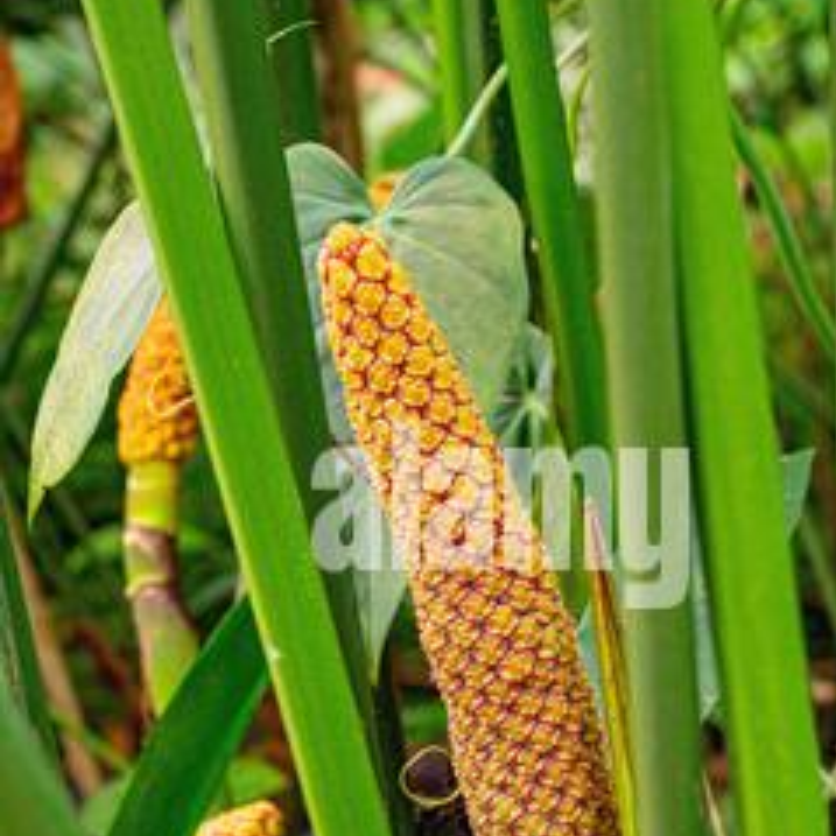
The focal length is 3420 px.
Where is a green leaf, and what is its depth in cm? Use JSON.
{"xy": [449, 285], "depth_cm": 79.3}
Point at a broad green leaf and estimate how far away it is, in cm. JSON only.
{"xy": [187, 760], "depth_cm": 82.0}
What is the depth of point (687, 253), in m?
0.59
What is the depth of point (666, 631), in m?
0.61
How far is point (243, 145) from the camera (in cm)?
71.2
